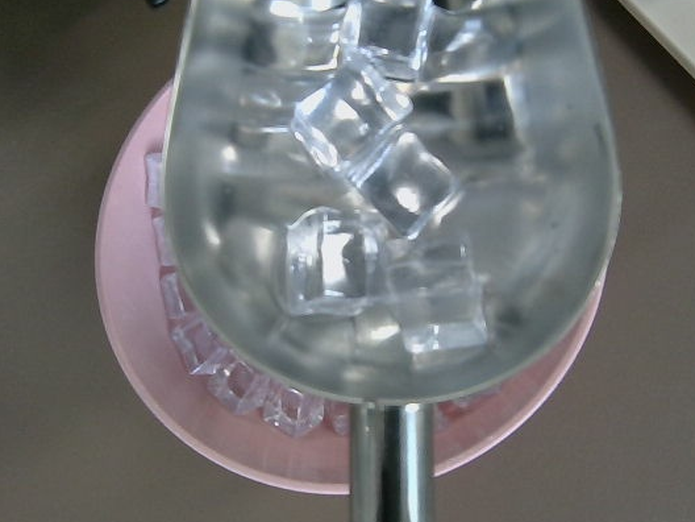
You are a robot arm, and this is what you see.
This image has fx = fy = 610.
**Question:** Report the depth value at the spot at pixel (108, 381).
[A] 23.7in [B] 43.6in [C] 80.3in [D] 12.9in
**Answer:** D

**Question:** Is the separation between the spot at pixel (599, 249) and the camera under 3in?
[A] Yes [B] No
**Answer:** B

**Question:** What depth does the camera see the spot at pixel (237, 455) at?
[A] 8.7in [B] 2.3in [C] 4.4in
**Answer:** A

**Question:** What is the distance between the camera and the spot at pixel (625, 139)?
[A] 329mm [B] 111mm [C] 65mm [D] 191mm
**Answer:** A

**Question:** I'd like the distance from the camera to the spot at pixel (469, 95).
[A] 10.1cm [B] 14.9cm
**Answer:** B

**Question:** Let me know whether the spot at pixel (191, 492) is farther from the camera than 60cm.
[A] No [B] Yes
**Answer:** A

